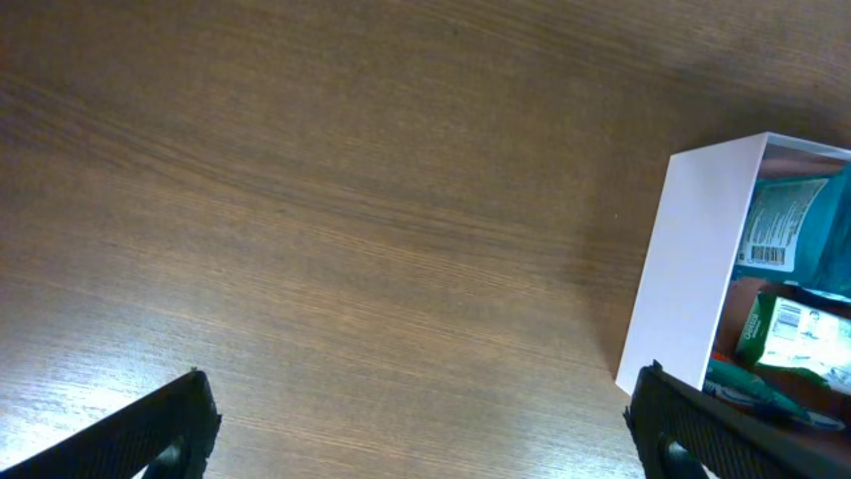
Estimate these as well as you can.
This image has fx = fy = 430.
Q: Lateral shift needed to align the end effector with the green packet seen at (795, 337) in cm?
A: 27.7 centimeters right
Q: Give me the depth of the green packet seen at (795, 337). (Unit: cm)
A: 32.0 centimeters
